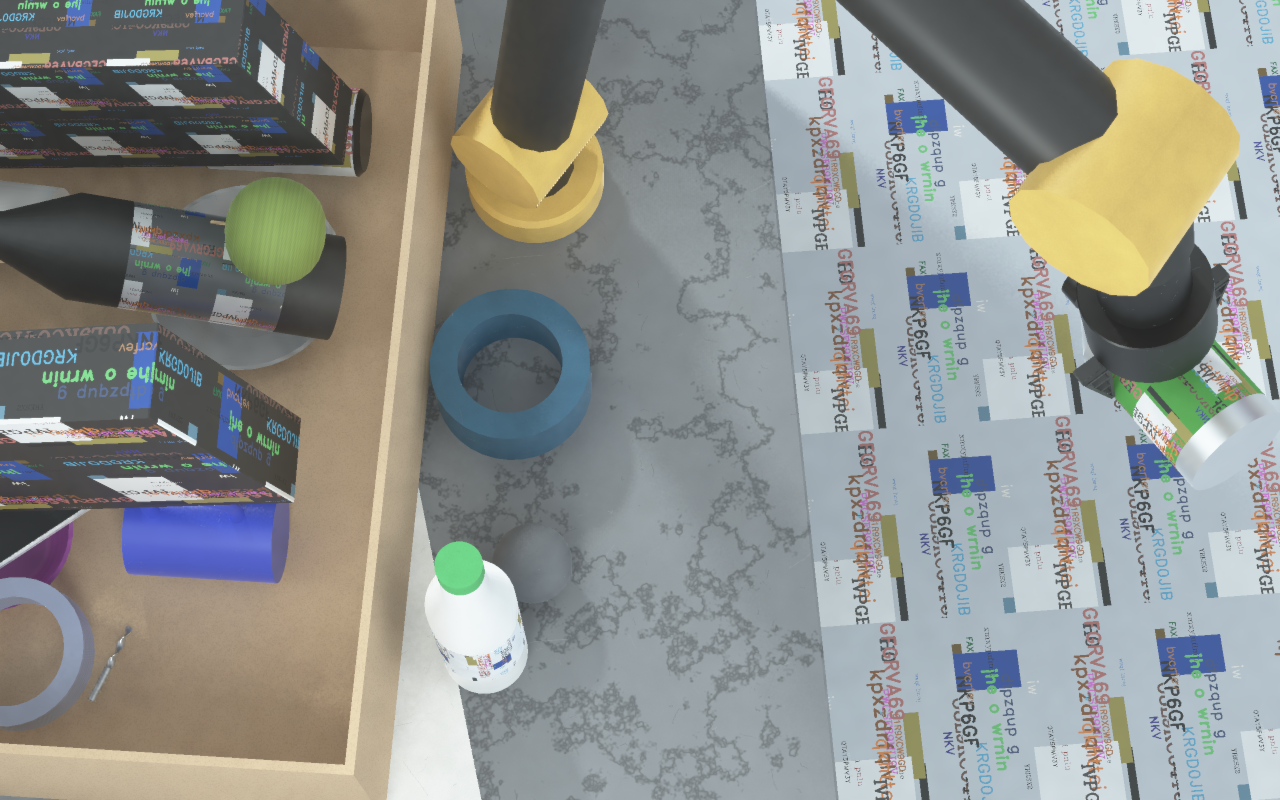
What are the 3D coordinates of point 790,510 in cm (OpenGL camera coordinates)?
(10.9, -8.0, -167.6)

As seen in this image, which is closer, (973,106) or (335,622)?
(973,106)

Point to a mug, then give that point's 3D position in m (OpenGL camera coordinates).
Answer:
(207, 541), at (-0.300, -0.098, -1.601)

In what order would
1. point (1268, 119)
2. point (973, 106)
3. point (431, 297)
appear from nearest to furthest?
1. point (973, 106)
2. point (431, 297)
3. point (1268, 119)

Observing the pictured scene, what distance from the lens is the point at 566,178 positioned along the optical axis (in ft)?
5.633

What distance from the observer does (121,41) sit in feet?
4.978

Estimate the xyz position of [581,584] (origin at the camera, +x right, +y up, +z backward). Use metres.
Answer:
(-0.042, -0.132, -1.659)

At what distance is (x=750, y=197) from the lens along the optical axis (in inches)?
69.27

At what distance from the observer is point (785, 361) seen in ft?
5.625

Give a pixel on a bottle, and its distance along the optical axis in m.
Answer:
(475, 620), 1.477 m

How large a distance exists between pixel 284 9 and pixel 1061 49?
0.800 m

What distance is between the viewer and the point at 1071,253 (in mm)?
1137

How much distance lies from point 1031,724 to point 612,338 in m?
0.897

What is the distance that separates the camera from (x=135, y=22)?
1.518 metres

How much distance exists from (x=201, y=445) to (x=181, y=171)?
41.5 centimetres

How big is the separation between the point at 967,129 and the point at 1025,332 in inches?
10.02

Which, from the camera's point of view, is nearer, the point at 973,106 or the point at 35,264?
the point at 973,106

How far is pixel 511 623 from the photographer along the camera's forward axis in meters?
1.508

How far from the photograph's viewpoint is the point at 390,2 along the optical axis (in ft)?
5.663
